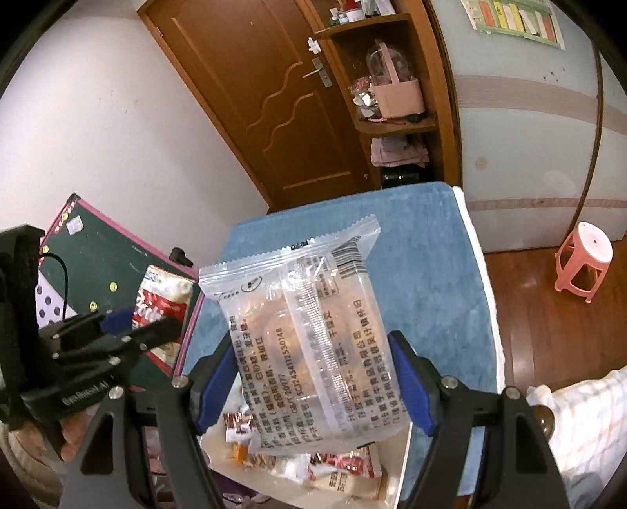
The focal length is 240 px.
<question>How far back from the lens is the spot at (169,138)? Answer in centimeters. Answer in JSON.</question>
<answer>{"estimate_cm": 101.3}</answer>
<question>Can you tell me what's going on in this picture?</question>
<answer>A gripper with blue-padded jaws is holding or reaching around a clear packet with printed text above a pale container of snack packets, in a room with a blue-covered surface, a wooden door, shelves and a small pink stool.</answer>
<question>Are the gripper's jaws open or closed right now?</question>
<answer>The jaws are open, spread apart on either side of a clear plastic packet.</answer>
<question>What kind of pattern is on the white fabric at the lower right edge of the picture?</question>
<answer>It has a checked pattern of thin, pale lines.</answer>
<question>Report the point-to-point distance between the cookie packet at (163,298) and the spot at (239,84). Answer in centimeters. Answer in JSON.</question>
<answer>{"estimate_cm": 150.8}</answer>
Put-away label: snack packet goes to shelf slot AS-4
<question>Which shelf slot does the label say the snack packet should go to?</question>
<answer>The label says it should go to shelf slot AS-4.</answer>
